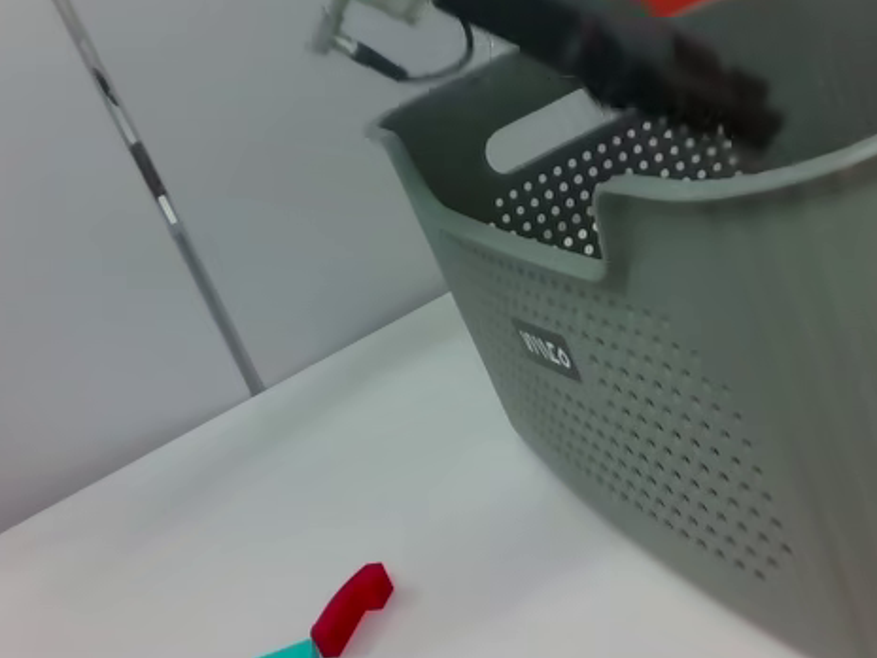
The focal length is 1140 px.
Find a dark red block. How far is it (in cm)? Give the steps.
Location: (365, 592)
Endpoints: (318, 647), (385, 572)
Apparent span = √((385 - 318)² + (647 - 572)²) = 101 px
True span ≈ 5.1 cm
Depth = focal length · true span / apparent span = 1140 · 5.1 / 101 = 57.6 cm
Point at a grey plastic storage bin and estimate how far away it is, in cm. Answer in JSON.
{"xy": [739, 365], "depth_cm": 35.3}
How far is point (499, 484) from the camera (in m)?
0.621
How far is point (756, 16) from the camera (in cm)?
65.2
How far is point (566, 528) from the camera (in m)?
0.558
